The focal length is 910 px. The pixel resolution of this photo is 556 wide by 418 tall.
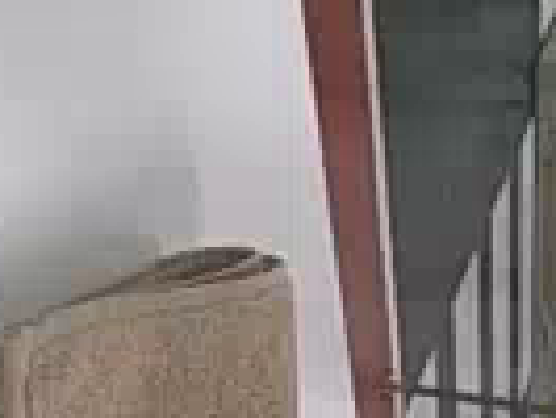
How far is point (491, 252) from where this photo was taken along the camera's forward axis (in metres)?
5.52

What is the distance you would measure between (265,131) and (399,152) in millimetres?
3339

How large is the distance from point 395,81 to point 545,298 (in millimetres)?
4374

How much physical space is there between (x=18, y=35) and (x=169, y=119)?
0.09 metres

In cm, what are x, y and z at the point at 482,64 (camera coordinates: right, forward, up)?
(108.2, 496.2, 76.4)

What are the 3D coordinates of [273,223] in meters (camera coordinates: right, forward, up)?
(-0.003, 0.454, -0.008)

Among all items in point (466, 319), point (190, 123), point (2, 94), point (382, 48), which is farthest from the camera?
point (466, 319)

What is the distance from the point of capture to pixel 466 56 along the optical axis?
15.172ft

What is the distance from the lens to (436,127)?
4.23 metres

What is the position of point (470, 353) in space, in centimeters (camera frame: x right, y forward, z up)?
(108.2, 517.6, -82.3)

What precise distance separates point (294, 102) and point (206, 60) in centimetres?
8.8

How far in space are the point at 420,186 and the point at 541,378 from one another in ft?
13.10

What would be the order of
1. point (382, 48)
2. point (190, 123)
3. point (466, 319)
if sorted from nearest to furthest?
point (190, 123) → point (382, 48) → point (466, 319)

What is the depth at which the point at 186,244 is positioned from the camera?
38.2 centimetres

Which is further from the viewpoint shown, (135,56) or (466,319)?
(466,319)

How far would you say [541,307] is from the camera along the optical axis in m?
7.35

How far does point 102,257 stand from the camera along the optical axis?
33.6cm

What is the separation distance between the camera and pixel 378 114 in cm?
339.3

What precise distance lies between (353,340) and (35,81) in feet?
10.21

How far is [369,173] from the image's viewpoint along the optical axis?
3347 mm

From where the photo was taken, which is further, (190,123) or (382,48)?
(382,48)

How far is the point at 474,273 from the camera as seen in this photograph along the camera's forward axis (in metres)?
5.17
